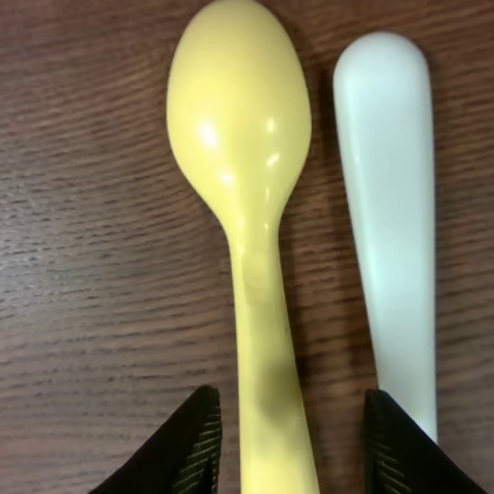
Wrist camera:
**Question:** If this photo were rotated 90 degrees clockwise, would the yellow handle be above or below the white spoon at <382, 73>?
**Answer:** Above

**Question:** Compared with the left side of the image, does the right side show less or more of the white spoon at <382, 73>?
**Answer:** More

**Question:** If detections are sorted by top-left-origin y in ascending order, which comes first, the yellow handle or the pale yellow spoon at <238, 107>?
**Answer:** The pale yellow spoon

